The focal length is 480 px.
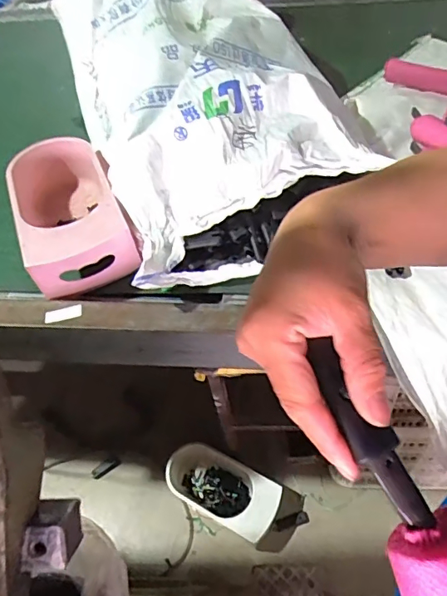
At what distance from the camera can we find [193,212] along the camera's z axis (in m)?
0.695

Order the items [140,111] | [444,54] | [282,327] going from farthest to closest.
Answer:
[444,54] → [140,111] → [282,327]

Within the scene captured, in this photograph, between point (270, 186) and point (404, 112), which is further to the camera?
point (404, 112)

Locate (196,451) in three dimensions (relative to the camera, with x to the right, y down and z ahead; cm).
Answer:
(-7.1, 40.6, 131.2)

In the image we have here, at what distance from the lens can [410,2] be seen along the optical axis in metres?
1.478

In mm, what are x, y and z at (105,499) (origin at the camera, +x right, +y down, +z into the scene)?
(-313, 535, 1338)

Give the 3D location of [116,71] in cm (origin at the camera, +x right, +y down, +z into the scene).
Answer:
(-20.1, -42.7, 89.5)

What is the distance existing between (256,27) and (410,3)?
2.980 feet

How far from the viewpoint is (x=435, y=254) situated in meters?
0.345

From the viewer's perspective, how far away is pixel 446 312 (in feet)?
1.996

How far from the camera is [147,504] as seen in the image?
52.26 inches

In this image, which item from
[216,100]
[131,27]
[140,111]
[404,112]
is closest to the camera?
[216,100]

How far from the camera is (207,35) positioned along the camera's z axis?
88.6 cm

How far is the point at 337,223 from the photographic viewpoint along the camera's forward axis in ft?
0.885

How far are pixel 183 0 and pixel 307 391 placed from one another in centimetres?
95.7

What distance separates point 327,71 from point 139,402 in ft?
3.541

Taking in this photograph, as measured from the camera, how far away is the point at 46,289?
0.690 m

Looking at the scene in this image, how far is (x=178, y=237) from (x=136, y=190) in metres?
0.090

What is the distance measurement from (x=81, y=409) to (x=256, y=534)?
64.0 cm

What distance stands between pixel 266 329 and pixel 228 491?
1.184m

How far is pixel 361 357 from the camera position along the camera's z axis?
0.234 metres

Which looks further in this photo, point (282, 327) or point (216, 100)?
point (216, 100)
